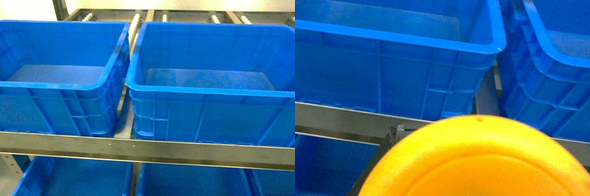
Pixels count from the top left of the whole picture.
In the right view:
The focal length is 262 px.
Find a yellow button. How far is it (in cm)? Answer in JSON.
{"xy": [484, 181], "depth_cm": 6.9}
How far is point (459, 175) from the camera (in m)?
0.069
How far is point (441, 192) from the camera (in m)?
0.068
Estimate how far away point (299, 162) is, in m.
0.772
